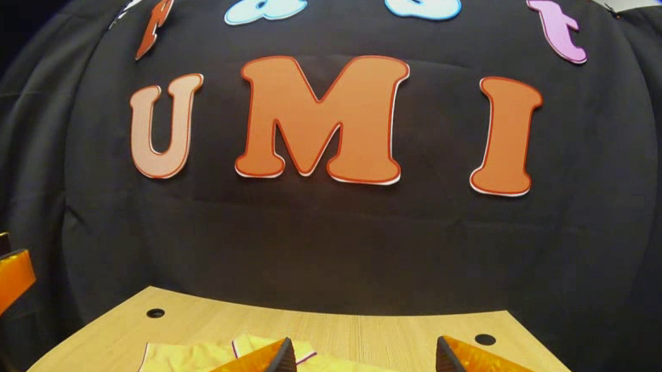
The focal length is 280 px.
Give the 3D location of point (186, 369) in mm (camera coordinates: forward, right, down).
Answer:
(341, -283, 362)

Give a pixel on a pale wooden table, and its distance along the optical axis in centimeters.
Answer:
(409,344), 47.0 centimeters

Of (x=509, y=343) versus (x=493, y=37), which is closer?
(x=509, y=343)

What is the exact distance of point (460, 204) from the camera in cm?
55.1

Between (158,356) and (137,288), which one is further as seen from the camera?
(137,288)

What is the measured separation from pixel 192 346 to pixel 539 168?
900 mm

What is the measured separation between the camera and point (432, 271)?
0.582 m

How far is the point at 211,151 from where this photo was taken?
0.600 m

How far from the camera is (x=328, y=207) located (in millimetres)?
587

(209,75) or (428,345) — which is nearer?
(428,345)

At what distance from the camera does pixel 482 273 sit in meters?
0.566

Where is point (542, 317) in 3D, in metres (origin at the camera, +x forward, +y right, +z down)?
(0.526, 0.612, 0.414)

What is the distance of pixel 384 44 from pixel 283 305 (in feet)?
2.474

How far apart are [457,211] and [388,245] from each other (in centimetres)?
17.8

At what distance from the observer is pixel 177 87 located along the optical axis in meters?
0.587

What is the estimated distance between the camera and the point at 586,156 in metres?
0.480

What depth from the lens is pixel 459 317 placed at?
56.6cm

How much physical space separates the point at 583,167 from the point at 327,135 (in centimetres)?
65.8
